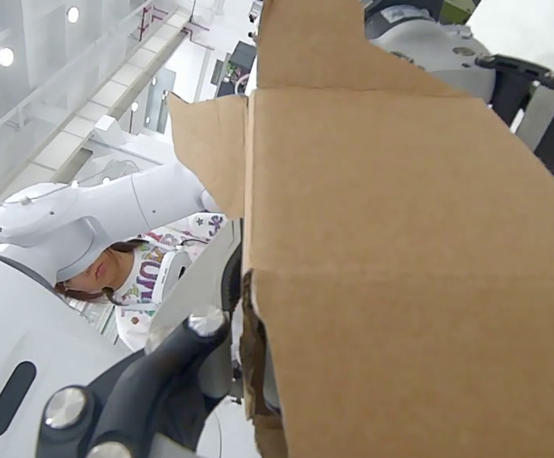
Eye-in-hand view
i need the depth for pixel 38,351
approx. 14.5 in

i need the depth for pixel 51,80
approx. 194.2 in

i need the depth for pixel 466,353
approx. 2.6 in

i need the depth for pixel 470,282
approx. 2.8 in

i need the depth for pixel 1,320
approx. 13.9 in

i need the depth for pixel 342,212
approx. 3.2 in

